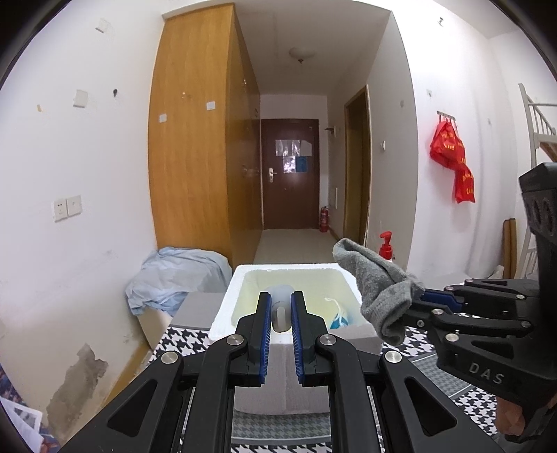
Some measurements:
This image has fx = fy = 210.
- please estimate depth for the spot at pixel column 196, row 361
(in meters) Digits only.
= 0.07
- Compared with the spot at pixel column 254, row 241, is the white foam box farther from the camera?
= no
